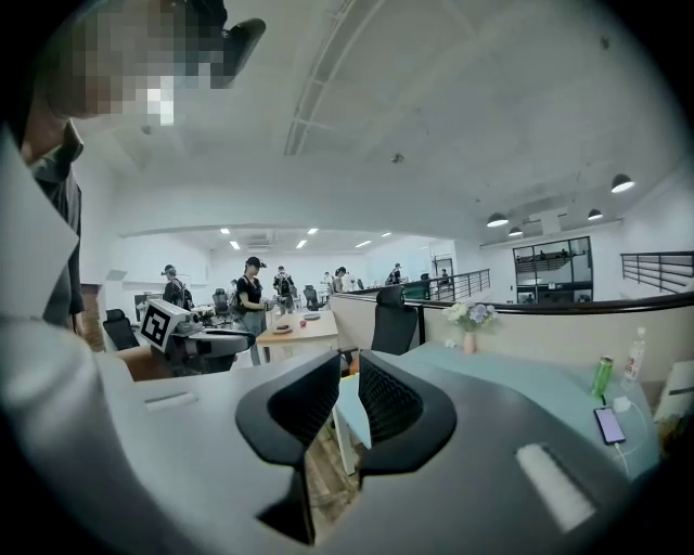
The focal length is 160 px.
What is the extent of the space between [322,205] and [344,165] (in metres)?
0.909

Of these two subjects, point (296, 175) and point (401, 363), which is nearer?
point (401, 363)

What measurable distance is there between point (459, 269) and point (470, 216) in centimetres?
184.7

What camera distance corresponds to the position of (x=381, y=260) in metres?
5.912

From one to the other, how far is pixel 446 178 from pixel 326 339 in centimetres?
406.4

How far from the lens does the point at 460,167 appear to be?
275.8 centimetres

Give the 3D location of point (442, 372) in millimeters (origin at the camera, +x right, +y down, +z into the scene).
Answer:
(46, 50, 66)

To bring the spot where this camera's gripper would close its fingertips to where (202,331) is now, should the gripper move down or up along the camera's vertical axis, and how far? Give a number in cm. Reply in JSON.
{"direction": "down", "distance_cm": 6.2}

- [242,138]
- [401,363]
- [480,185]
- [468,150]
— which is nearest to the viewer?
[401,363]

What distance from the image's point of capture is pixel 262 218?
2189 mm

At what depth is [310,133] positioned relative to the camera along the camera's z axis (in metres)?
2.049

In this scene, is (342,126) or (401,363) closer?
(401,363)

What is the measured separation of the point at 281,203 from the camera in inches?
90.92

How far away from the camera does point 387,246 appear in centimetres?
595.0

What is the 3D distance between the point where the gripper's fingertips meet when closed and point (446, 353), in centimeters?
100.3

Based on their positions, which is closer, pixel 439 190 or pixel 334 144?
pixel 334 144

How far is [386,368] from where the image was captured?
0.080m

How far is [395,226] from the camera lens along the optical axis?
3.314 metres

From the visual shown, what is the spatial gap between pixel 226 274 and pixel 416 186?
22.210ft

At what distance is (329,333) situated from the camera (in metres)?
1.479

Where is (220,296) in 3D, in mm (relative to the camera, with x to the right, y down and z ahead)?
(-4051, 845, 4365)

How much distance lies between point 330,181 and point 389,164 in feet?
4.341

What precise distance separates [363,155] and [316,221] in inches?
60.27

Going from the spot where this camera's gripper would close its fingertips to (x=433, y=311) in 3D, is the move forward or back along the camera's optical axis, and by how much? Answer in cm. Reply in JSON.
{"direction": "forward", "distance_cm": 92.8}

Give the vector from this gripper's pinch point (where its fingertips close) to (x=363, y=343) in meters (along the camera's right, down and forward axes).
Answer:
(0.183, 0.789, 1.666)

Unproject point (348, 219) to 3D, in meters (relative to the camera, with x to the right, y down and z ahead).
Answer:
(0.002, -0.904, 2.843)

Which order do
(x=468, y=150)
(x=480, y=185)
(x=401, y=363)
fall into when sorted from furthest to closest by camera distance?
1. (x=480, y=185)
2. (x=468, y=150)
3. (x=401, y=363)
